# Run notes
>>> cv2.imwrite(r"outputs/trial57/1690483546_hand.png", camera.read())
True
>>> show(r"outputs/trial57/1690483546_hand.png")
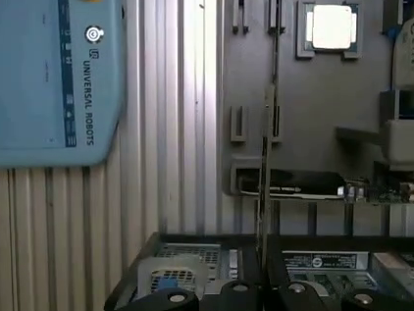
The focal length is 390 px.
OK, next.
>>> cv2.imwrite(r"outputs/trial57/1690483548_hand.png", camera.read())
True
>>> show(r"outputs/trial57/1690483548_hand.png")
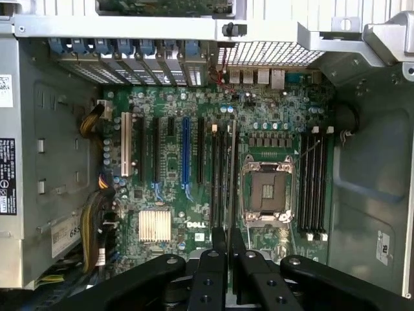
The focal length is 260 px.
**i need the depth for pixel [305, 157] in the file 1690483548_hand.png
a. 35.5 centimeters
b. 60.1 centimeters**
a

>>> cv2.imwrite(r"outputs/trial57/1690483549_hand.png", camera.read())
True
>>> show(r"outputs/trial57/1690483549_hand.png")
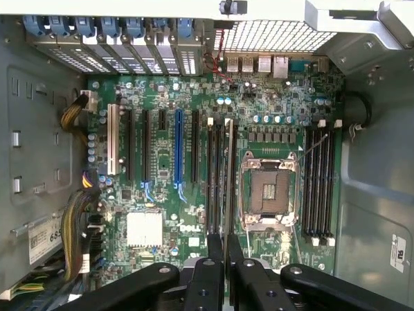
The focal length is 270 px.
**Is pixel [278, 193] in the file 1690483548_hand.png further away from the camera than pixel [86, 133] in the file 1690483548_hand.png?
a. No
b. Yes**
b

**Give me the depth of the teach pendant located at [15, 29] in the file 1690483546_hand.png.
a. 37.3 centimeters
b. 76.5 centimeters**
a

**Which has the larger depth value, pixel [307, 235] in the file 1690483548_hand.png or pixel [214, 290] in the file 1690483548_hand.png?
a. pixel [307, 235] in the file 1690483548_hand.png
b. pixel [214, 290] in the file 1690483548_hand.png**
a

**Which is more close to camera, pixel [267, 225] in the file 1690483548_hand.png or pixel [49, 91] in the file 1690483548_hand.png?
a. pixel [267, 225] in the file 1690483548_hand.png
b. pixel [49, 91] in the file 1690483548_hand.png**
b

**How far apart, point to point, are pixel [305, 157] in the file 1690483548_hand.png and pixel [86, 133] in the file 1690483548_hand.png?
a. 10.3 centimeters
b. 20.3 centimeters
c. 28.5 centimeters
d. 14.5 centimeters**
c

